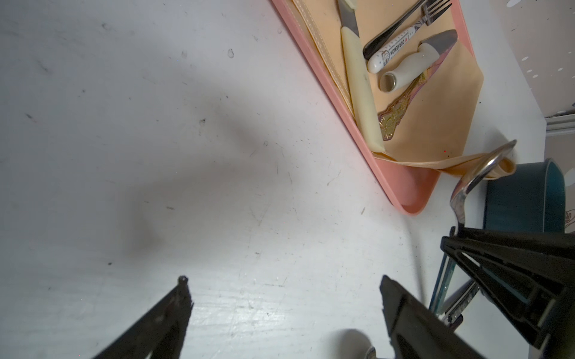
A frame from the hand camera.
L/R offset from the jaws to the pink tray at pixel (x=327, y=81): 1.3 in right
fingers to the pink tray at pixel (x=327, y=81) forward along the gripper's pointing direction: 4.6 in
